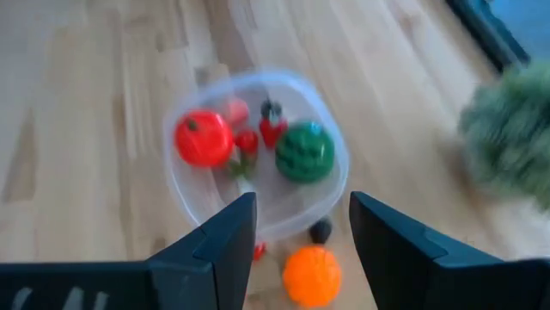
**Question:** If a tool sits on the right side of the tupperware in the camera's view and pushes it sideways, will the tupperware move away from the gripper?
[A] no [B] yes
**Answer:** [A]

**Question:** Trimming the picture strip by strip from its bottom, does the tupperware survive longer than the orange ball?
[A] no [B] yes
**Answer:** [B]

